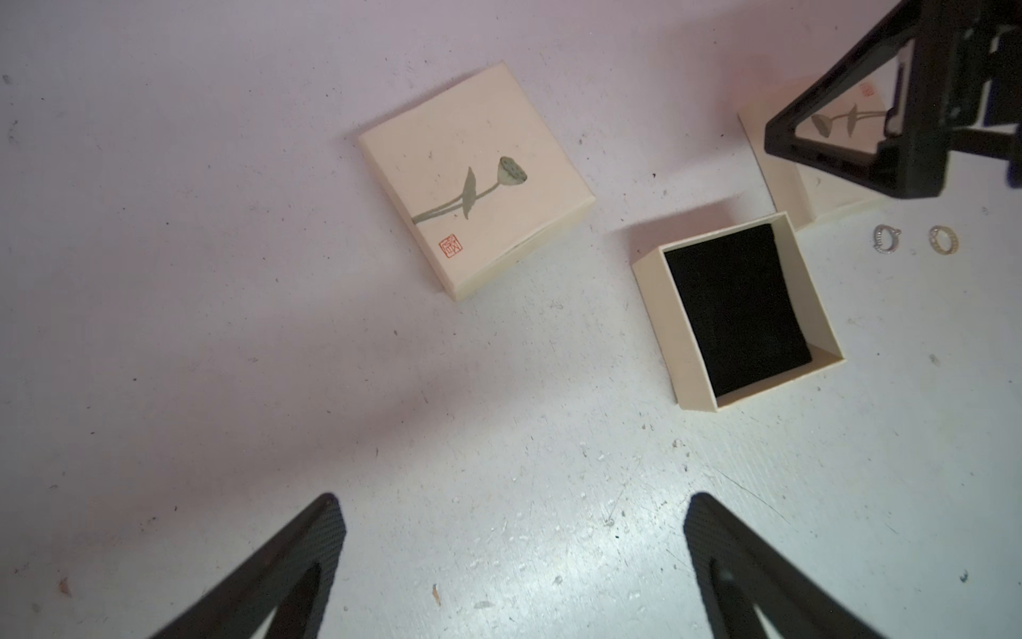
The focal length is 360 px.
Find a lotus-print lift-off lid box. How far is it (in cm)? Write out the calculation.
Pixel: (484, 185)
Edges: (405, 220), (550, 131)
Size in the image = √((550 - 405)² + (220 - 131)²) = 170 px
True size ≈ 8.7 cm
Distance from the camera = focal length · true size / size in the image = 360 · 8.7 / 170 = 18.4 cm
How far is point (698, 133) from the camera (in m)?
0.243
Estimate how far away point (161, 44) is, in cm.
20.5
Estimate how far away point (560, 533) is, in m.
0.189
